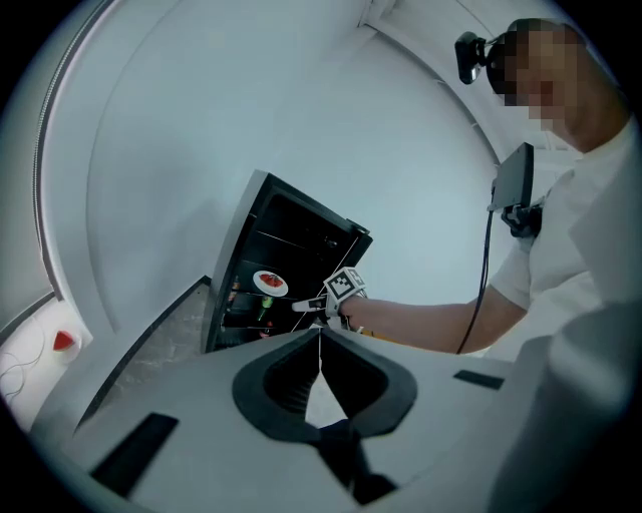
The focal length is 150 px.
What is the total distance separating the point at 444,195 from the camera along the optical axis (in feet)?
3.572

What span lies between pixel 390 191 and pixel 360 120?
0.570 metres

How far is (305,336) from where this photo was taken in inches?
3.78

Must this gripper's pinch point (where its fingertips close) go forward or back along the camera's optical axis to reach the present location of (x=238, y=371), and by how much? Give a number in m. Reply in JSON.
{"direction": "back", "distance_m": 0.057}

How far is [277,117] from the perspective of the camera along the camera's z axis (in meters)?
0.752

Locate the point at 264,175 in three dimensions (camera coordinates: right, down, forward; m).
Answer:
(-0.142, -0.199, 0.337)

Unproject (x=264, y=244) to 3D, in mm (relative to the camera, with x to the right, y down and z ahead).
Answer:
(-258, -50, 657)

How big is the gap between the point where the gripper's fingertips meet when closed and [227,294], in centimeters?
44.6

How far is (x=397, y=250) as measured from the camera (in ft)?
4.097

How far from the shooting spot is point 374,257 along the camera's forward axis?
49.06 inches

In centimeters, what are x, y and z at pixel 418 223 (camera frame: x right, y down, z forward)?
(84.3, -27.9, 117.0)

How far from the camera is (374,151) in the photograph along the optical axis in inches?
36.70

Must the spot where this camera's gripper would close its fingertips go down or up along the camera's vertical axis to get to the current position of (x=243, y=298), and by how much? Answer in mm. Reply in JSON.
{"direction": "down", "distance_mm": 173}

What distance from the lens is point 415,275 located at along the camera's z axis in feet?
4.532

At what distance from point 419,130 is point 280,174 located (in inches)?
45.66

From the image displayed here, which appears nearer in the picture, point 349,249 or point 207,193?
point 349,249

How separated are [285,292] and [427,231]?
1322 millimetres

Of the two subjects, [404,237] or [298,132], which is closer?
[298,132]

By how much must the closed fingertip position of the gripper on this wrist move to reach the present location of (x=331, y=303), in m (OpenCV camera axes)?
(0.016, 0.059, 0.242)

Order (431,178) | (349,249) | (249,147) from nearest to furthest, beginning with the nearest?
1. (349,249)
2. (249,147)
3. (431,178)

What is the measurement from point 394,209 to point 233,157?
3.974ft

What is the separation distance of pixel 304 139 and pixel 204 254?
1117 millimetres

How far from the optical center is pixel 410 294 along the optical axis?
1479 millimetres

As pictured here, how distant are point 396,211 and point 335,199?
509 mm

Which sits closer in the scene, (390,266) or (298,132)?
(298,132)

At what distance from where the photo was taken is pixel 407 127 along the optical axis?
0.869 m

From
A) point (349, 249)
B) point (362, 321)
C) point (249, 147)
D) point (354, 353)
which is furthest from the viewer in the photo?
point (249, 147)
